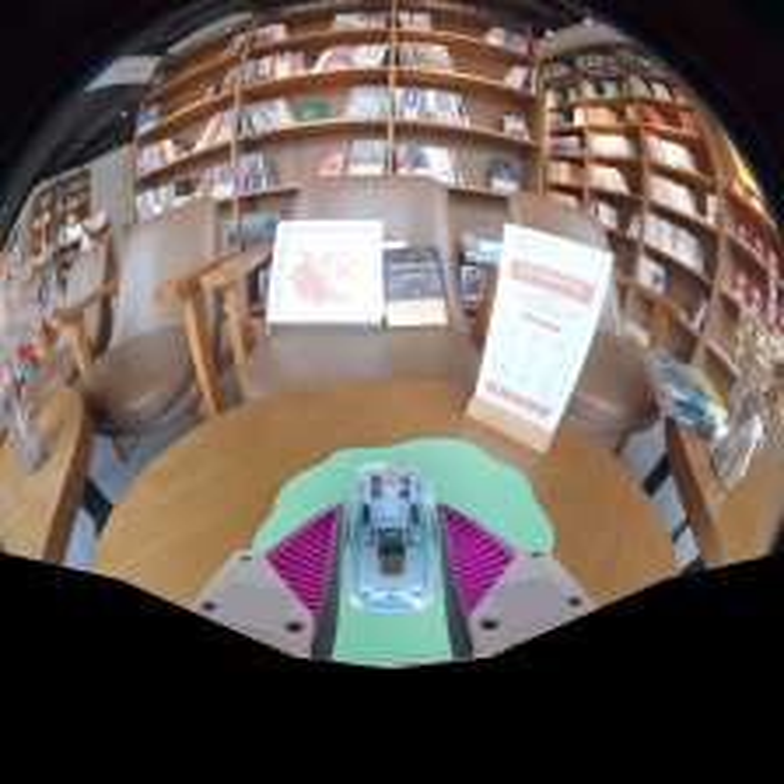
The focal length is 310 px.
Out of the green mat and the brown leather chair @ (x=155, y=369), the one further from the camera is the brown leather chair.
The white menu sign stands eight inches high.
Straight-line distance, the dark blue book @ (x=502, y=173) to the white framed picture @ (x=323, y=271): fifty-eight inches.
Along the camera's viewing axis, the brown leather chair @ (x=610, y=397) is twenty-two inches out.
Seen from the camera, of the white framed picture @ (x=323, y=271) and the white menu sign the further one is the white framed picture.
